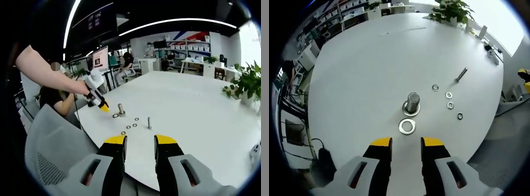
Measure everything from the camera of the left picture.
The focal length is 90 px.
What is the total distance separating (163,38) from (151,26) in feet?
3.712

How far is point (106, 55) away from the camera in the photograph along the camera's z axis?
0.713 meters

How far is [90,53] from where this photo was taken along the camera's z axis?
4.438 metres

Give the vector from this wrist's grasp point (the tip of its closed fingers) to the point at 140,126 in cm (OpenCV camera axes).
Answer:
(0.0, 7.0, 23.0)

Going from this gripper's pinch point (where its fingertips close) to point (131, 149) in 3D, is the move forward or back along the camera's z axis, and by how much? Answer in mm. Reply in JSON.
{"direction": "forward", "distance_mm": 133}

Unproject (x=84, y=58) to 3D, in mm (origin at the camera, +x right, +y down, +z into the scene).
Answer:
(-3486, -2547, 4461)

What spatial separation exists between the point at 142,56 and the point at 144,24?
242.5 cm

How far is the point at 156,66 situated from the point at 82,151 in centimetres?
410.6

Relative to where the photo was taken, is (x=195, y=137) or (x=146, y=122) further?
(x=146, y=122)

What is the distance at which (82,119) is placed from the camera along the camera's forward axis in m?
0.444

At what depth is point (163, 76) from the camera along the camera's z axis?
0.962m

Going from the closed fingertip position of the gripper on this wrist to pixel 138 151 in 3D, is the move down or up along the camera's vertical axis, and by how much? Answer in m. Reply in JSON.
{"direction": "down", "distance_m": 0.127}

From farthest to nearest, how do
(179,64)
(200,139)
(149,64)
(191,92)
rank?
(179,64) > (149,64) > (191,92) > (200,139)

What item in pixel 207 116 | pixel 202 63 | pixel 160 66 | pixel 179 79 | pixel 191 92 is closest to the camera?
pixel 207 116

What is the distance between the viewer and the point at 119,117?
428 mm

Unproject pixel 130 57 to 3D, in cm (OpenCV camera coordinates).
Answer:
(-20.6, -113.0, 225.0)

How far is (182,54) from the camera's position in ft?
13.524

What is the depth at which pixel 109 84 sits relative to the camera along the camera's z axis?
101.4cm

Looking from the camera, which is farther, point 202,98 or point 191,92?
point 191,92

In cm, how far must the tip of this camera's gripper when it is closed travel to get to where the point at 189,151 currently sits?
21.9

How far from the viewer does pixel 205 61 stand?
2.192 meters

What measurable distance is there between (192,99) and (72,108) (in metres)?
1.004

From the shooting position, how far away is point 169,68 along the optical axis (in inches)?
171.01

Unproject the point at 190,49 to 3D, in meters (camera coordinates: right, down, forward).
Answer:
(2.981, -2.679, 3.610)

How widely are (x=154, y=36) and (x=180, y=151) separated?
6.143 meters

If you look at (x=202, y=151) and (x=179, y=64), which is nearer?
(x=202, y=151)

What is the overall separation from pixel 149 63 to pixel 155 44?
113.1 cm
